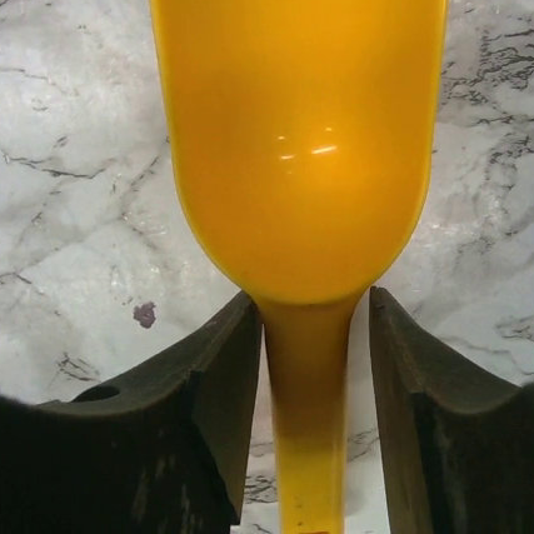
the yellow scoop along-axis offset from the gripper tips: 0.8 inches
